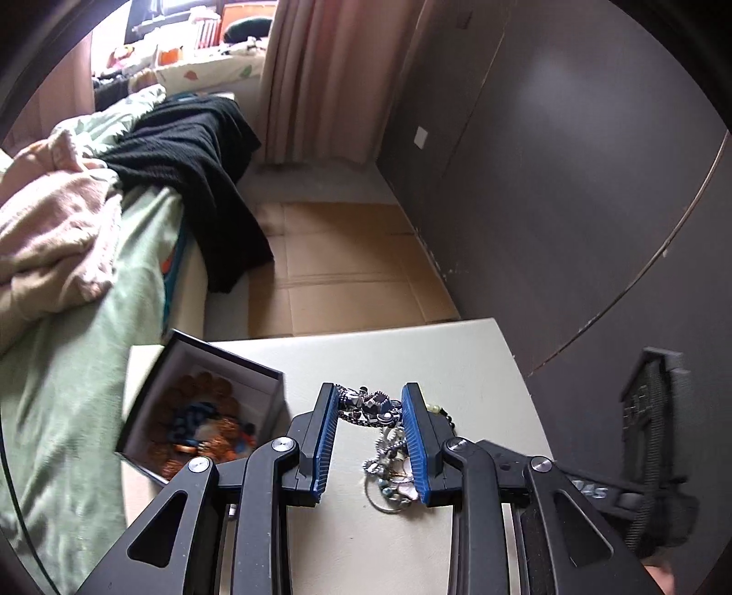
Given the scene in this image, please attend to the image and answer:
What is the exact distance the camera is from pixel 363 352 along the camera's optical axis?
0.942 ft

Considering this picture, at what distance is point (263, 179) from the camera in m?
1.226

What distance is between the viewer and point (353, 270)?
977 millimetres

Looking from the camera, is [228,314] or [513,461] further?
[228,314]

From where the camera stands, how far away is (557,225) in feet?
1.769

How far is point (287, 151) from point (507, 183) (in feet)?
3.660

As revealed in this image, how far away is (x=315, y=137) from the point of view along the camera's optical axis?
1231mm

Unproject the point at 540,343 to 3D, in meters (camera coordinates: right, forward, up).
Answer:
(0.447, 0.629, -0.064)

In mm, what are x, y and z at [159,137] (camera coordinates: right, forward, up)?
(-521, 444, 452)

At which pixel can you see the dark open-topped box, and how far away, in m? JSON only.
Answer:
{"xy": [201, 412], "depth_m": 0.196}

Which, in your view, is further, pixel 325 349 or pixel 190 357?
pixel 325 349

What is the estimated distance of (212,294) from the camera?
2.610 feet

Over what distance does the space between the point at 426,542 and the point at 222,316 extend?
78.5cm

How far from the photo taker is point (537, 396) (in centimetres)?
63.8

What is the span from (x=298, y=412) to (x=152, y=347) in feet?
0.563

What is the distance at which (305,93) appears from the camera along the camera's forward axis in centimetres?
98.7

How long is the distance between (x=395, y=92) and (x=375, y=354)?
1451mm

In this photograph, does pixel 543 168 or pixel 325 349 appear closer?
pixel 325 349
